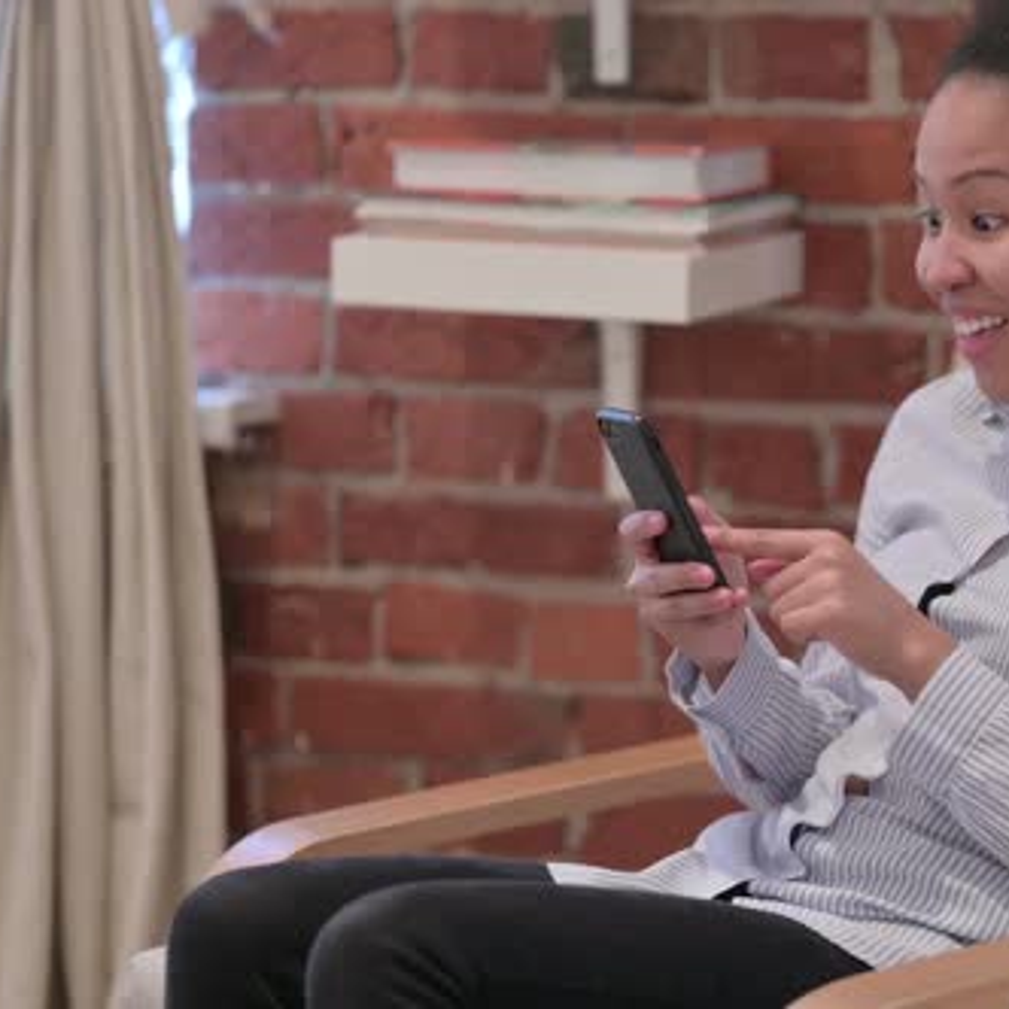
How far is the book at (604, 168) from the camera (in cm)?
406.4
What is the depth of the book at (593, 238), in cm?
408.1
